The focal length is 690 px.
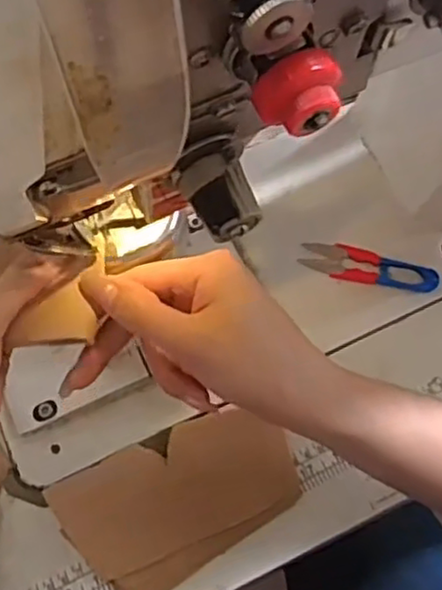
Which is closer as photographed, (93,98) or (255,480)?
(93,98)

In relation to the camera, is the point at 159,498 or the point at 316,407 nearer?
the point at 316,407

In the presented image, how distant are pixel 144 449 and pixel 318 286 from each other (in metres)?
0.18

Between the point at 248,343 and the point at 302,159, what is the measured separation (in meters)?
0.28

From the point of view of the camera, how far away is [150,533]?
47.4cm

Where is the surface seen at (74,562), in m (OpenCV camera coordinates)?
(-0.097, 0.175, 0.469)

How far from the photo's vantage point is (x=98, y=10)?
0.343 feet

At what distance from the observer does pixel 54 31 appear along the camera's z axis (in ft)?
0.34

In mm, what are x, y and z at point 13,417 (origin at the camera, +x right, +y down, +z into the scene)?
(-147, 86, 494)

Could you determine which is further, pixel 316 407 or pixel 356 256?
pixel 356 256

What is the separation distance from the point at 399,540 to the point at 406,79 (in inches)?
14.90

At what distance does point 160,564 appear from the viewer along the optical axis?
1.538ft

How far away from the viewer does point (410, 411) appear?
0.35m

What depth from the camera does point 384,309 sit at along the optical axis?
531mm

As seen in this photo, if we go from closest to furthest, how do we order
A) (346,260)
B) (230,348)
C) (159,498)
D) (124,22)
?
1. (124,22)
2. (230,348)
3. (159,498)
4. (346,260)

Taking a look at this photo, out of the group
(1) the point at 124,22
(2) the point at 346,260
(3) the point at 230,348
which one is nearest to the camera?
(1) the point at 124,22

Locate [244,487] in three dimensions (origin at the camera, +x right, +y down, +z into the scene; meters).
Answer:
(0.015, 0.129, 0.481)

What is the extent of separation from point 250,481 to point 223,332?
0.631ft

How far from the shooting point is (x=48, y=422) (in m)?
0.49

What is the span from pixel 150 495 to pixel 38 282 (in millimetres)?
208

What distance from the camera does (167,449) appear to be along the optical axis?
489 millimetres

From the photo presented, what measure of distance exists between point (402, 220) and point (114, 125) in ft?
1.48

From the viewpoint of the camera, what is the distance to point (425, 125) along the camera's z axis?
1.583ft
